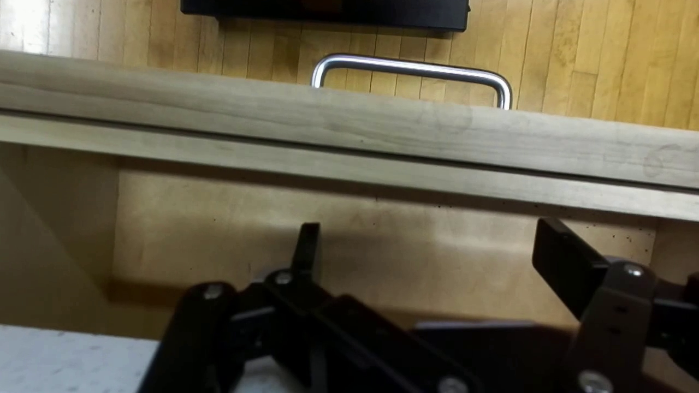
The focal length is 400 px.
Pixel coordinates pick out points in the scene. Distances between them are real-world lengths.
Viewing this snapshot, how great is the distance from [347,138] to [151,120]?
7.1 centimetres

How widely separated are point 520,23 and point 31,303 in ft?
3.31

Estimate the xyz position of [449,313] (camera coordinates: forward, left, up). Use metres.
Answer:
(0.257, -0.062, -0.078)

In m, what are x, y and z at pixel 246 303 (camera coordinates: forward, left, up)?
(0.109, 0.029, -0.031)

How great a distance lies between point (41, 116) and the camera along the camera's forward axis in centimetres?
14.8

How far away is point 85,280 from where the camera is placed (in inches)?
8.98

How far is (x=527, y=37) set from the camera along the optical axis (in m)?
0.92

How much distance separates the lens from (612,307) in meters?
0.09

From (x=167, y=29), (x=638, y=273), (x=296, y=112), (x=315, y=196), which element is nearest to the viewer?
(x=638, y=273)

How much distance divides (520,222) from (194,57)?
0.89 meters

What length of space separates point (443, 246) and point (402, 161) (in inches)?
4.79

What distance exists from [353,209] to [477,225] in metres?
0.08

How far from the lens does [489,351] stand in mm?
86

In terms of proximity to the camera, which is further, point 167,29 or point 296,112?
point 167,29

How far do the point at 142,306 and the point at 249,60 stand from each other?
2.554 feet

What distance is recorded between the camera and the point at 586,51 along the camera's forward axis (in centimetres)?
92.4

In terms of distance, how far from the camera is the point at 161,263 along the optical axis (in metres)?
0.25

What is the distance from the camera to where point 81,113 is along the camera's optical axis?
143 mm

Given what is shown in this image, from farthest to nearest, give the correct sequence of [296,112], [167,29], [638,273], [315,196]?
[167,29] → [315,196] → [296,112] → [638,273]

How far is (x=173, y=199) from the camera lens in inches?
9.87

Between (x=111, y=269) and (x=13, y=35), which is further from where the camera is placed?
(x=13, y=35)

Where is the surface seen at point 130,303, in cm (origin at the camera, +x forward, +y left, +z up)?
(25.6, 14.3, -7.2)

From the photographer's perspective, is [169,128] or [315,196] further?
[315,196]
